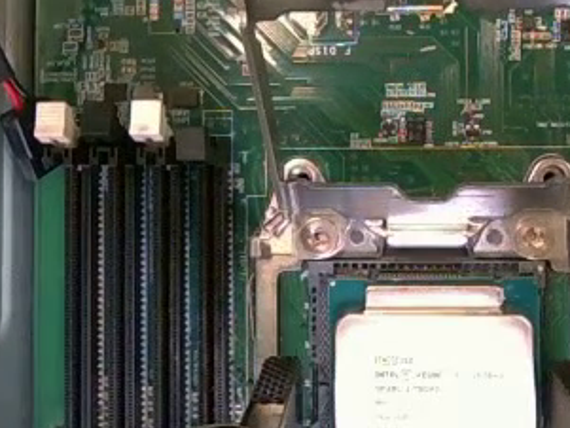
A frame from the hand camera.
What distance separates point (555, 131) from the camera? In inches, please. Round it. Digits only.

6

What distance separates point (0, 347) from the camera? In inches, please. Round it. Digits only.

7

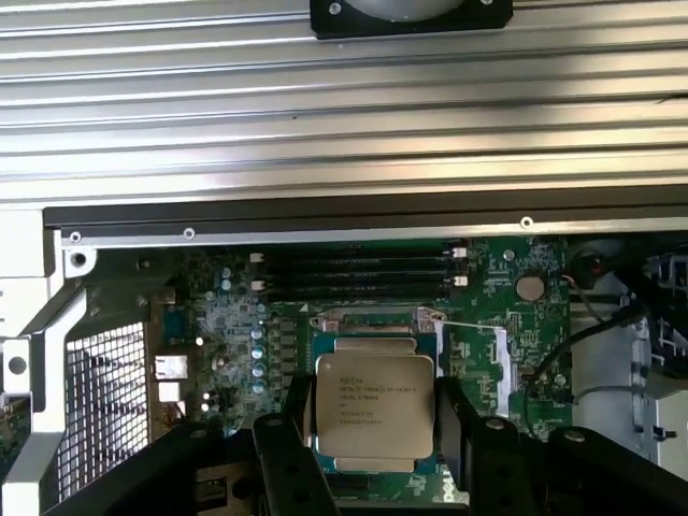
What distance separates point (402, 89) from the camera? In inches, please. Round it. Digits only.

14

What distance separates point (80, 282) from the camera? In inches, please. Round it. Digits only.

8

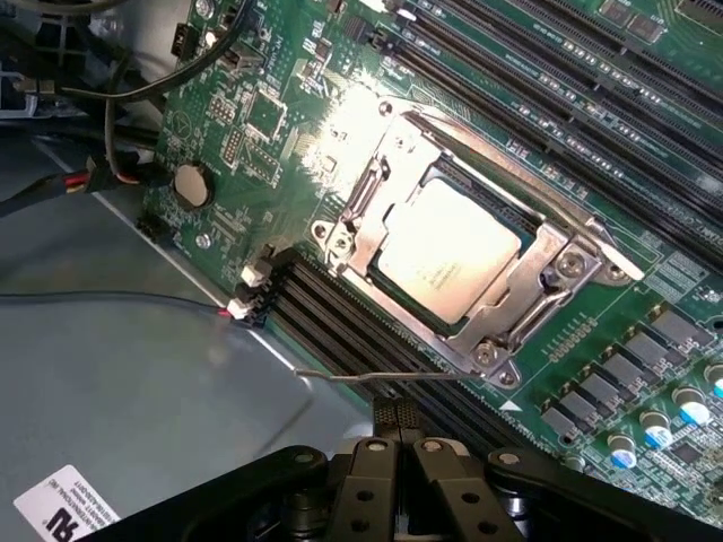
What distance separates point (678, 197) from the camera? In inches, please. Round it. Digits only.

5

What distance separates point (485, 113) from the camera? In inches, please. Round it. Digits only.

5

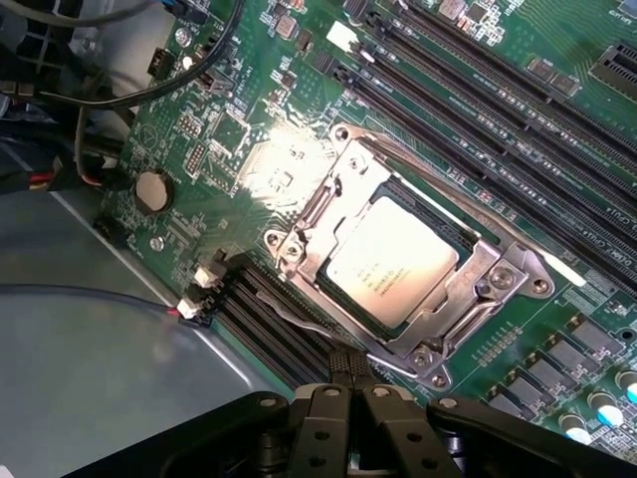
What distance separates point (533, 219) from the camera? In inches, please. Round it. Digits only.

5

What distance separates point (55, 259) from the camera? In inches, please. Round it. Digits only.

7

